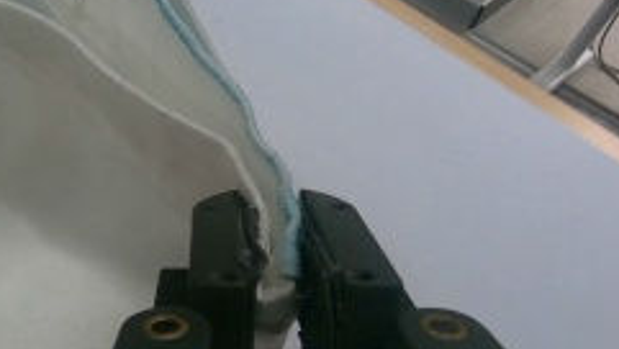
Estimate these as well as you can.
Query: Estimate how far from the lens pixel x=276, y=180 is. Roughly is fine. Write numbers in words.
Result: eleven centimetres
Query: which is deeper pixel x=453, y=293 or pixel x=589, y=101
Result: pixel x=589, y=101
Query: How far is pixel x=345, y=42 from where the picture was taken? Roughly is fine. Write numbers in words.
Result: forty-three centimetres
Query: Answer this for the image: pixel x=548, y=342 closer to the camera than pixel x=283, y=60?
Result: yes
